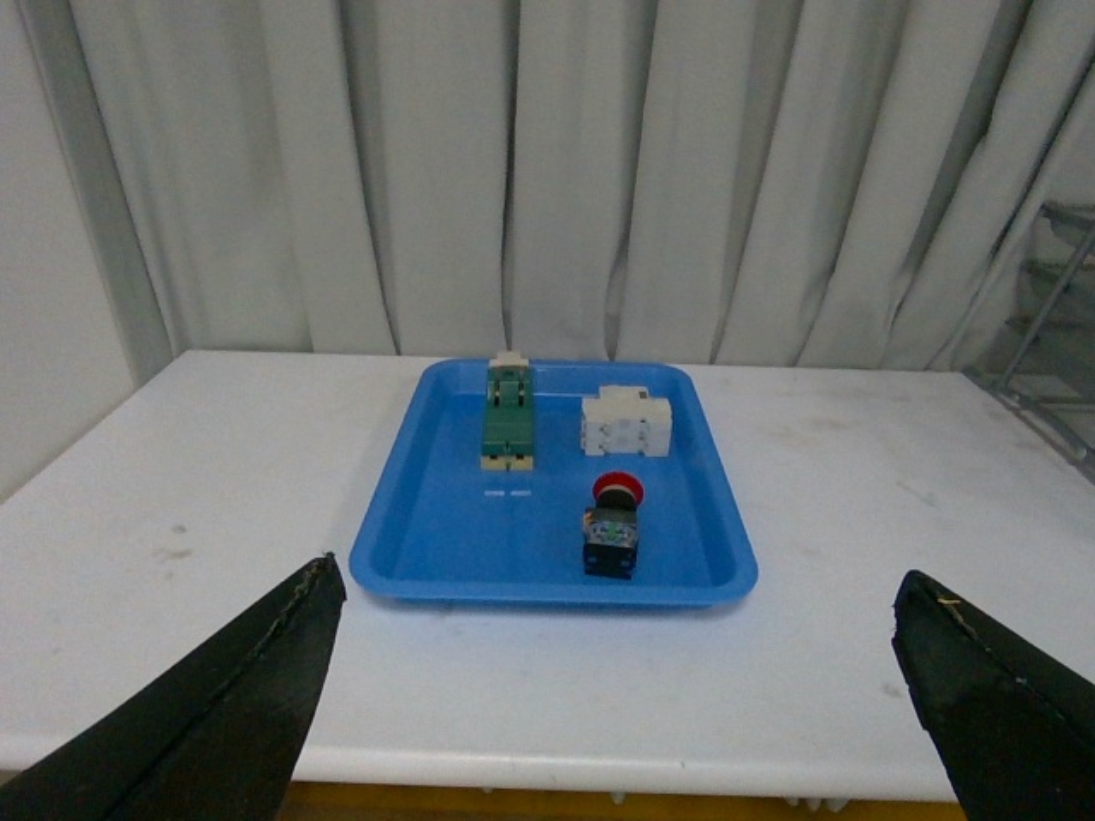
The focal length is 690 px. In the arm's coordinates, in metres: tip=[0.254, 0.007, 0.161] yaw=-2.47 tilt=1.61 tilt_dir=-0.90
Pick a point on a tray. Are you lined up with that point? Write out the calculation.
Tray: at (437, 548)
Spot straight below the gripper: below the image
Error right in the image: about -0.080 m
Error up in the image: about 0.317 m
Image right, in the arm's axes = (cos(yaw), sin(yaw)) = (cos(-2.47), sin(-2.47)) = (-0.783, -0.622)
Image up, in the arm's axes = (-sin(yaw), cos(yaw)) = (0.622, -0.783)
Move = error right * image right + error up * image up = -0.080 * (-0.783, -0.622) + 0.317 * (0.622, -0.783) = (0.260, -0.198) m
Goal = tip + move = (0.254, 0.007) + (0.260, -0.198) = (0.514, -0.191) m
Length of the move = sqrt(0.260^2 + (-0.198)^2) = 0.327 m
Lined up (within 0.02 m)? 0.327 >= 0.02, so no
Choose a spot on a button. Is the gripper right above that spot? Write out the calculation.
Button: at (615, 529)
Spot straight below the gripper: below the image
Error right in the image: about 0.045 m
Error up in the image: about 0.296 m
Image right, in the arm's axes = (cos(yaw), sin(yaw)) = (cos(-2.47), sin(-2.47)) = (-0.783, -0.622)
Image up, in the arm's axes = (-sin(yaw), cos(yaw)) = (0.622, -0.783)
Move = error right * image right + error up * image up = 0.045 * (-0.783, -0.622) + 0.296 * (0.622, -0.783) = (0.149, -0.260) m
Goal = tip + move = (0.254, 0.007) + (0.149, -0.260) = (0.403, -0.253) m
Length of the move = sqrt(0.149^2 + (-0.260)^2) = 0.300 m
Lined up (within 0.02 m)? 0.300 >= 0.02, so no
